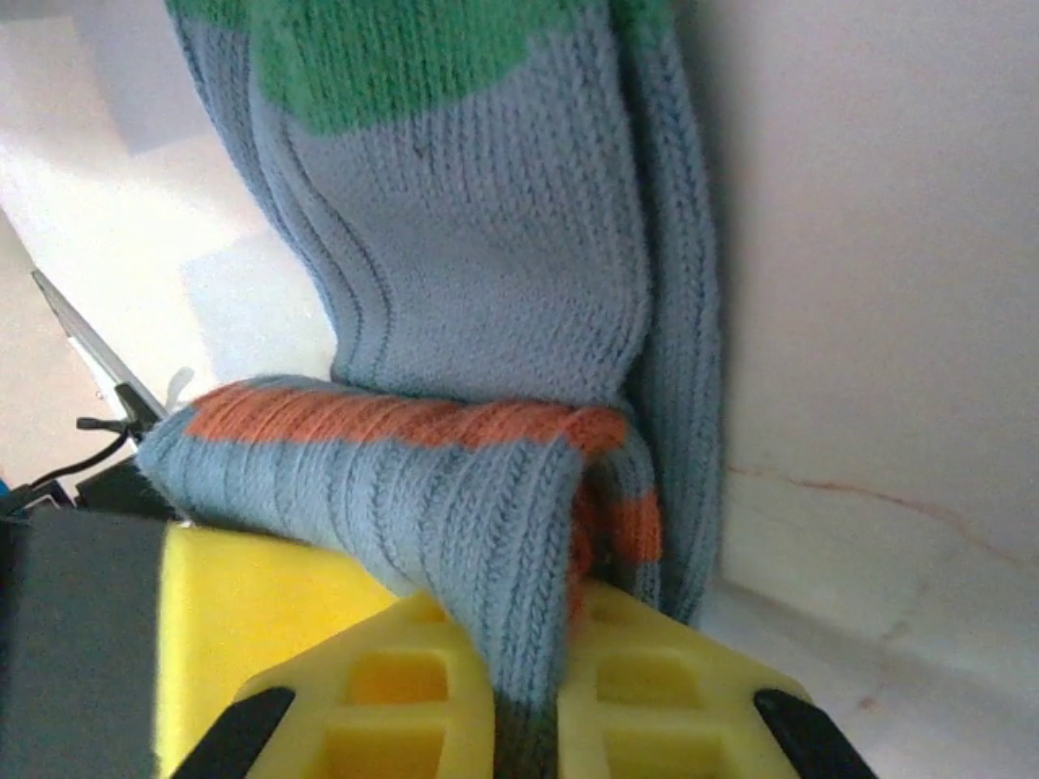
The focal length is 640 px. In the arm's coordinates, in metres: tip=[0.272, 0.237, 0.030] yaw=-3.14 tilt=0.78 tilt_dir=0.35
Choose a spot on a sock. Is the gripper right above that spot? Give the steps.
Sock: at (460, 502)
Where the gripper would land: (612, 533)
Gap right in the picture ≈ -0.002 m
Gap up in the picture ≈ 0.032 m
Picture right, in the arm's axes = (cos(yaw), sin(yaw)) = (cos(-3.14), sin(-3.14)) = (-1.000, -0.002)
Picture up, in the arm's axes = (-sin(yaw), cos(yaw)) = (0.002, -1.000)
Move = gap right × picture right + gap up × picture up = -0.002 × (-1.000, -0.002) + 0.032 × (0.002, -1.000) = (0.002, -0.032) m
New position = tip + move = (0.272, 0.237) + (0.002, -0.032) = (0.274, 0.205) m
Distance to move = √(0.002² + (-0.032)²) = 0.032 m
Lined up (within 0.02 m)? 0.032 ≥ 0.02, so no
